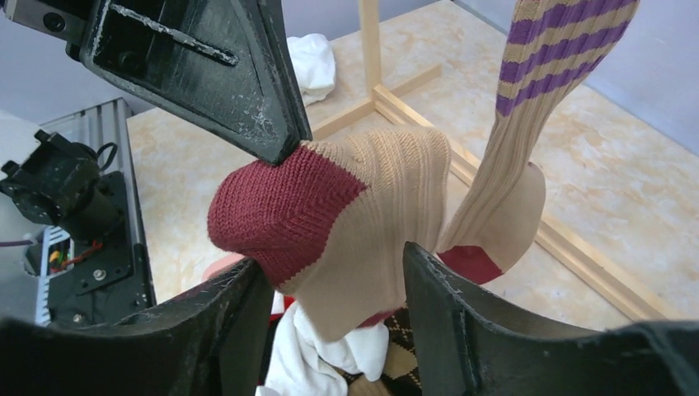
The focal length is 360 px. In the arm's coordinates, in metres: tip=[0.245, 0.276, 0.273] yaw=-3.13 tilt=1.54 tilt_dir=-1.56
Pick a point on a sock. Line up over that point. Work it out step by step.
Sock: at (321, 214)
Where the gripper would land: (340, 249)
Offset right in the image ≈ -0.001 m
Offset up in the image ≈ -0.010 m (measured parallel to the ground, though from here the point appears above the landing spot)
Image right, in the arm's axes = (cos(yaw), sin(yaw)) = (cos(-3.13), sin(-3.13)) = (-1.000, -0.012)
Image up, in the arm's axes = (-sin(yaw), cos(yaw)) = (0.012, -1.000)
Move = offset right * image right + offset up * image up = -0.001 * (-1.000, -0.012) + (-0.010) * (0.012, -1.000) = (0.001, 0.010) m
Goal = tip + move = (0.245, 0.276) + (0.001, 0.010) = (0.246, 0.286) m
Length of the move = sqrt(0.001^2 + 0.010^2) = 0.010 m
Already lined up (within 0.02 m)? 0.010 < 0.02, so yes
